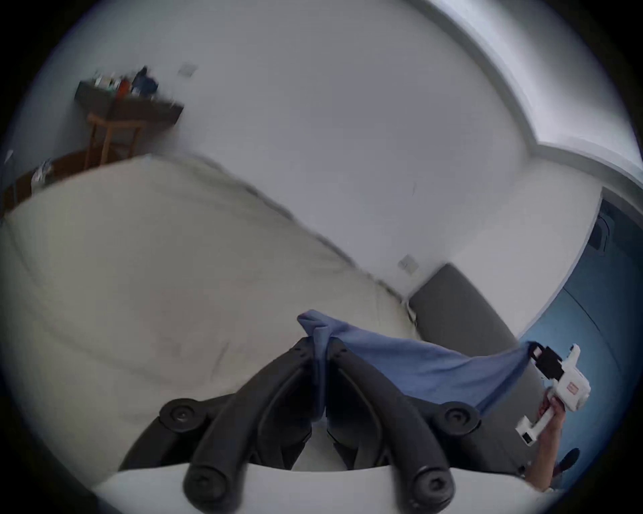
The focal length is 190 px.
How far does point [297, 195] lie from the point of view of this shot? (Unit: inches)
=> The depth is 44.3 inches.
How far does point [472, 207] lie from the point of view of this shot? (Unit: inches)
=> The depth is 44.1 inches.
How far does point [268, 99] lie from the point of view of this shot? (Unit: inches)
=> The depth is 32.7 inches.
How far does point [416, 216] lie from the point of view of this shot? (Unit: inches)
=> The depth is 46.3 inches.
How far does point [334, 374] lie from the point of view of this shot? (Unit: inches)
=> The depth is 3.2 inches.
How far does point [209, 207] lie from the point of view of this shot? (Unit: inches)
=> The depth is 28.2 inches.
